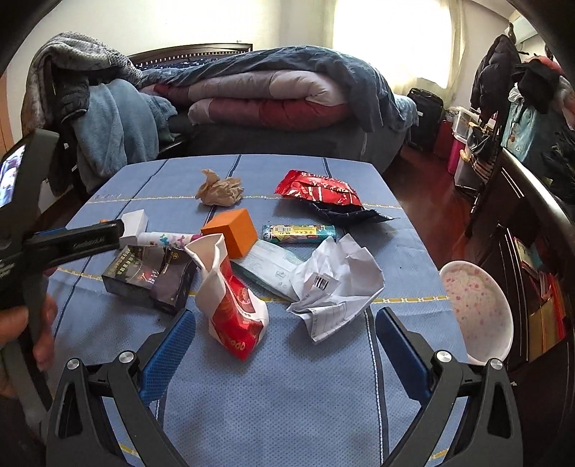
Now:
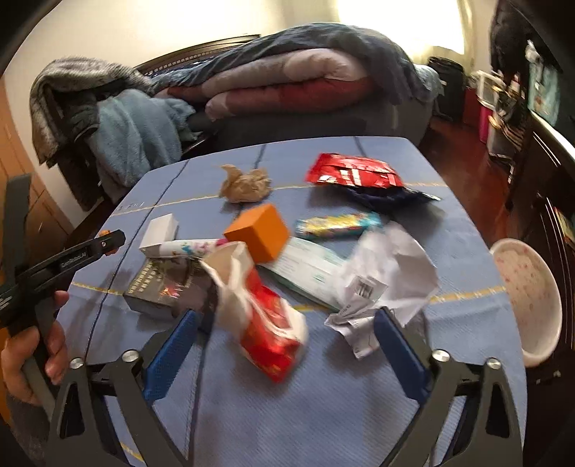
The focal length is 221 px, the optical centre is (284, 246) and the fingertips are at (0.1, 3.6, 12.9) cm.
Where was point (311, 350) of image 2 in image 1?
[270, 334]
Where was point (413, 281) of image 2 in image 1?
[362, 282]
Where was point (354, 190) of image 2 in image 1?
[316, 205]
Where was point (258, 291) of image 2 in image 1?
[230, 280]
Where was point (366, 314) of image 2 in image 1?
[322, 305]
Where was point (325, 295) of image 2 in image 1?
[285, 288]
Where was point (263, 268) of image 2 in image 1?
[233, 263]
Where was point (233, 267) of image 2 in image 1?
[215, 254]
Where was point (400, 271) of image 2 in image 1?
[351, 274]
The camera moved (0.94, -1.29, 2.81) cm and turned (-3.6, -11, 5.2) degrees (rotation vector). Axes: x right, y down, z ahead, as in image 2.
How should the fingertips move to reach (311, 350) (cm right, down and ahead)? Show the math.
Match in image 1: (270, 334)
Lens distortion: too large to triangulate
Estimated depth ~ 14.0 cm
Right of the camera ~ 1.9 cm
Down from the camera ~ 7.2 cm
Offset = (right, down, depth) - fingertips = (1.9, 7.2, 14.0) - (0.1, 3.6, 12.9) = (1.8, 3.6, 1.1) cm
Between the fingers? no
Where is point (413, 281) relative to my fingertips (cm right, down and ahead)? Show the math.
Match in image 1: (362, 282)
Lens distortion: too large to triangulate
Estimated depth ~ 12.7 cm
Right of the camera ~ 8.6 cm
Down from the camera ~ 2.3 cm
Offset = (right, down, depth) - fingertips = (8.6, 2.3, 12.7) - (0.1, 3.6, 12.9) = (8.5, -1.3, -0.2) cm
Between the fingers? no
